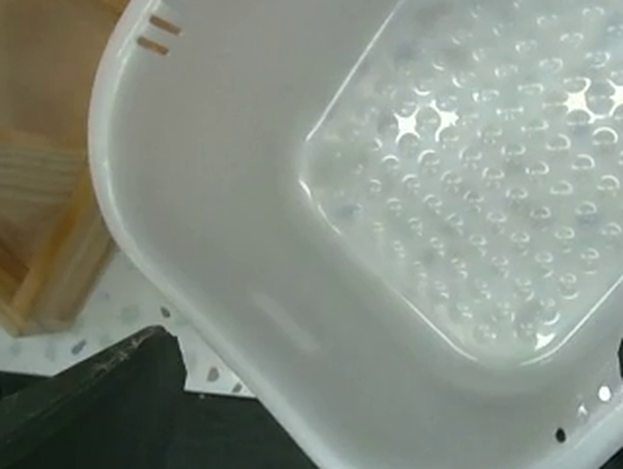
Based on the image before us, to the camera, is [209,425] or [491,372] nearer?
[491,372]

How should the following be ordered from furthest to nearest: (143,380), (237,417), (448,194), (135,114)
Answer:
(237,417)
(448,194)
(135,114)
(143,380)

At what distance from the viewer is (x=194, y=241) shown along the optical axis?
40.8 centimetres

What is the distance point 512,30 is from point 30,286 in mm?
356

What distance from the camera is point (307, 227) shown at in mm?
484

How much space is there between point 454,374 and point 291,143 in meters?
0.174

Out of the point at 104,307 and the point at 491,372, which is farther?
the point at 104,307

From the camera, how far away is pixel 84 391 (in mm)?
111

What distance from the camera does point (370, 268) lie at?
1.544ft

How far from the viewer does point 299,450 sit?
0.494 metres

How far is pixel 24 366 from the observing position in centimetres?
61.8

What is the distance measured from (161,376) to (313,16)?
33.5cm

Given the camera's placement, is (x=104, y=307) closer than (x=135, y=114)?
No

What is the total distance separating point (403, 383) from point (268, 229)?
0.125 meters

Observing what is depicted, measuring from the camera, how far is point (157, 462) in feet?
0.461

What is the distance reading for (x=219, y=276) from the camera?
398 millimetres

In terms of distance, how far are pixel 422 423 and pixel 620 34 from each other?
0.235 m

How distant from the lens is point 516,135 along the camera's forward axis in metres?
0.430

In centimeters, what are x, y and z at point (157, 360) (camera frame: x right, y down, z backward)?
(-2.7, 2.3, -14.1)

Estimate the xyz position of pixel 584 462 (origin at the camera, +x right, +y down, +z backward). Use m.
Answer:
(0.101, 0.085, -0.274)

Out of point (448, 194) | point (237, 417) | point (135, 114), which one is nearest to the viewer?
point (135, 114)

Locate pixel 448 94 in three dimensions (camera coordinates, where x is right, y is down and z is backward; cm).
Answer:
(8.1, -8.3, -45.1)

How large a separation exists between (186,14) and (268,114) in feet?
0.334
